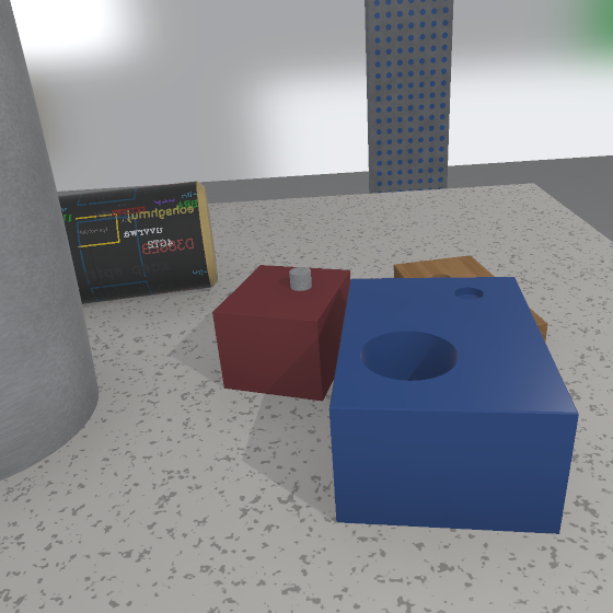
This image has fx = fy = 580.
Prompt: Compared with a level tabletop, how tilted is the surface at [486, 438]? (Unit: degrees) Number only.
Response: 90

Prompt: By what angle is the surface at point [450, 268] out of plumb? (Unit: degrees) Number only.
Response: 90

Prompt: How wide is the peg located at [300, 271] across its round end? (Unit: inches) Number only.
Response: 0.4

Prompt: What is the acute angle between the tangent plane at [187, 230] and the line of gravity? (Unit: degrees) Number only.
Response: 24

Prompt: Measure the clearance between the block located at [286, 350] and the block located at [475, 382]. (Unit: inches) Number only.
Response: 0.3

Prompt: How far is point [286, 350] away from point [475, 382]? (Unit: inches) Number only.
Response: 4.1

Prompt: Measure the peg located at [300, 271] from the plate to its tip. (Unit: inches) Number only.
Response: 0.3

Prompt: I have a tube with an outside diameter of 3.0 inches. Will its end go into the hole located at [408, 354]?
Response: no

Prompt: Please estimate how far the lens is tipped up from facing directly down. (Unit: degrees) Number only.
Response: 64

